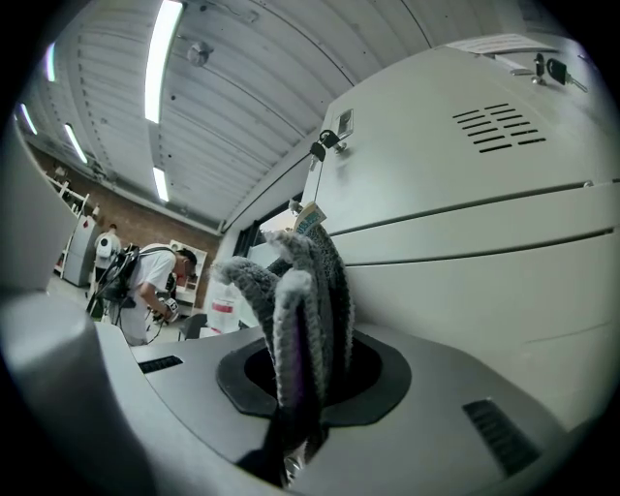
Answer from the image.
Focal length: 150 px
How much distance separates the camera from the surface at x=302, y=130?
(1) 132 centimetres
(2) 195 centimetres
(1)
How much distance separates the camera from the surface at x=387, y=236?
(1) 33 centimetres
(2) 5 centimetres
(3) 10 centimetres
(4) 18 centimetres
(3)
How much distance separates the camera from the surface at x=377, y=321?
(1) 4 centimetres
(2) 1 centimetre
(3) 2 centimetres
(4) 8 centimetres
(4)
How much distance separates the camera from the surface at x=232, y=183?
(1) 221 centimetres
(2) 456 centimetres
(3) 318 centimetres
(1)
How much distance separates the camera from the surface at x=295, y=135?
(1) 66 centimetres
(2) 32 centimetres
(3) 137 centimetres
(3)
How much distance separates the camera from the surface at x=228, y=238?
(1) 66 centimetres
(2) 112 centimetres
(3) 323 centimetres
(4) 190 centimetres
(3)
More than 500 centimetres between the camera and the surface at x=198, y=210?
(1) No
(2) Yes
(1)
